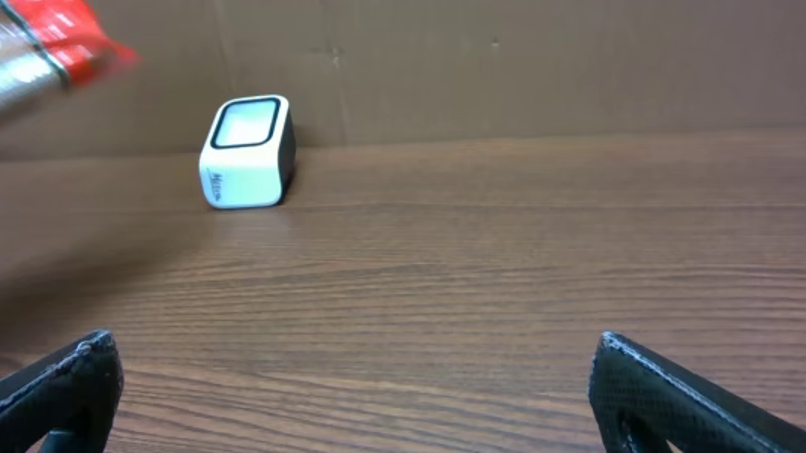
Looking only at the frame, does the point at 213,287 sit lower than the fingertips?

no

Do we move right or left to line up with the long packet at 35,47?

left

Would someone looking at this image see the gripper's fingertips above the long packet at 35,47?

no

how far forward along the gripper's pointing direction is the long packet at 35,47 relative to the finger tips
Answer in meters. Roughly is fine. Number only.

0.27

